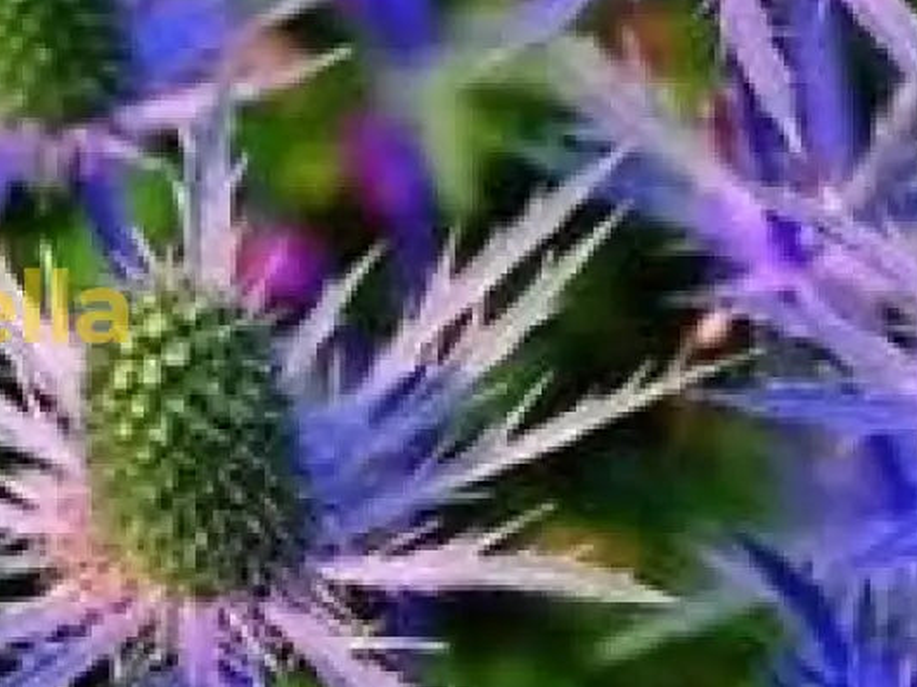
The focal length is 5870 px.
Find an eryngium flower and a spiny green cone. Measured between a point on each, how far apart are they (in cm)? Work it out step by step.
Eryngium flower: pixel (206, 492), depth ≈ 47.6 cm
Spiny green cone: pixel (194, 447), depth ≈ 47.5 cm
Gap across the image ≈ 0.4 cm
Depth gap = 47.6 - 47.5 = 0.1 cm
Distance = sqrt(gap across the image^2 + depth gap^2) = sqrt(0.4^2 + 0.1^2) = 0.4 cm
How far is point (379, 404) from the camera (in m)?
0.486
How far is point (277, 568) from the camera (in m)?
0.478
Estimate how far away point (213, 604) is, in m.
0.474
